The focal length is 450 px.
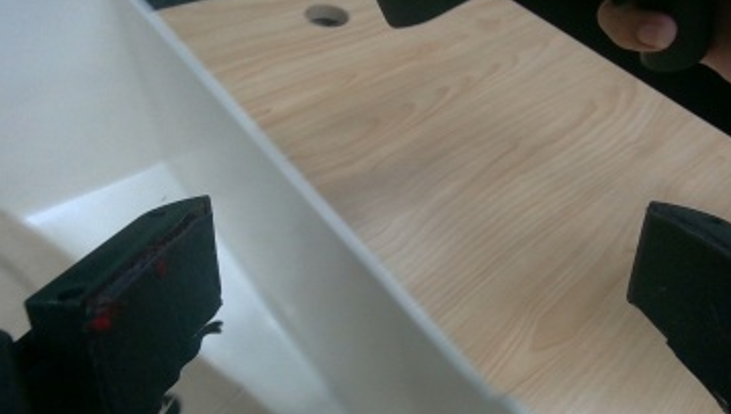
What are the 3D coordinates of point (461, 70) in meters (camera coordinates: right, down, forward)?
(0.103, -0.146, 0.470)

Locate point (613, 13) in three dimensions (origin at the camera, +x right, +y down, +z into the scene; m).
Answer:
(0.098, -0.077, 0.170)

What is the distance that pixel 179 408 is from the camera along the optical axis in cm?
22.1

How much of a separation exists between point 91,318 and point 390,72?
426 millimetres

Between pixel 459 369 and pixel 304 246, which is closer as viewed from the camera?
pixel 459 369

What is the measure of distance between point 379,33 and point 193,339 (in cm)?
46.9

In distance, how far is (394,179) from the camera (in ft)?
1.187

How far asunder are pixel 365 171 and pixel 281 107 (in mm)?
102

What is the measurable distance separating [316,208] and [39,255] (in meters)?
0.172

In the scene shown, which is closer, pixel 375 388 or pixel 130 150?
pixel 375 388

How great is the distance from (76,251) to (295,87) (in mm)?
226

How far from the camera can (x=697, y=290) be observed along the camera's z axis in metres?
0.074

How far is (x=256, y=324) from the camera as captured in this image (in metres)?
0.268

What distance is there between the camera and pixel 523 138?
0.413 meters

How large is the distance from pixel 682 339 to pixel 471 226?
26.5 centimetres

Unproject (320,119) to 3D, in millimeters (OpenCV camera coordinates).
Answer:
(-39, -77, 395)

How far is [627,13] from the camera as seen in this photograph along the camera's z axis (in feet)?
0.546

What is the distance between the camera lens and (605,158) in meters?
0.410

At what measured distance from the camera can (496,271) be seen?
0.318m

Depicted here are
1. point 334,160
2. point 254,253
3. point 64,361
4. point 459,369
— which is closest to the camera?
point 64,361

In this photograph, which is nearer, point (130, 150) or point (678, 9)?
point (678, 9)

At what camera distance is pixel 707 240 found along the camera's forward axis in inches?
2.82

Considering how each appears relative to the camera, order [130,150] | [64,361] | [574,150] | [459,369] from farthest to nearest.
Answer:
[574,150] > [130,150] > [459,369] > [64,361]
